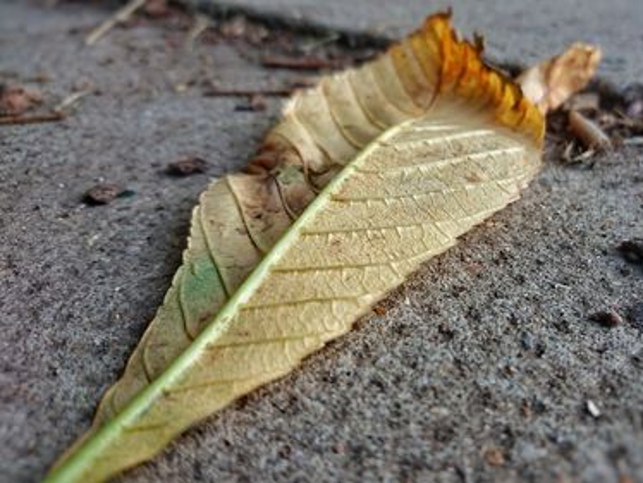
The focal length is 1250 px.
I need to know if the dry leaf at pixel (317, 232) is closer than 60 centimeters to the camera.
[a] No
[b] Yes
[b] Yes
Using depth, how far is the small twig at pixel (255, 91) from the dried leaf fragment at pixel (561, 76)?
[a] 5.6 centimeters
[b] 9.3 centimeters
[c] 3.4 centimeters
[d] 2.1 centimeters
[b] 9.3 centimeters
Could you estimate how far the small twig at pixel (255, 91) is from the camera?
[a] 24.4 centimeters
[b] 36.6 centimeters
[b] 36.6 centimeters
Compare the dried leaf fragment at pixel (561, 76) with the point at (636, 260): which one is closer to the camera?
[a] the point at (636, 260)
[b] the dried leaf fragment at pixel (561, 76)
[a] the point at (636, 260)
Which one is closer up, the point at (561, 97) or the point at (269, 394)?
[a] the point at (561, 97)
[b] the point at (269, 394)
[b] the point at (269, 394)
Report the depth value at the point at (470, 391).
[a] 24.3 centimeters
[b] 34.6 centimeters
[a] 24.3 centimeters
If you measured straight from the point at (470, 391) to the dry leaf at pixel (317, 232) with a ruler, what would you get?
[a] 4.8 centimeters
[b] 2.2 centimeters
[a] 4.8 centimeters
What's the straight distance from the point at (561, 97) over to the point at (636, 260)?
[a] 7.3 centimeters
[b] 11.5 centimeters
[c] 28.0 centimeters
[d] 17.9 centimeters
[a] 7.3 centimeters
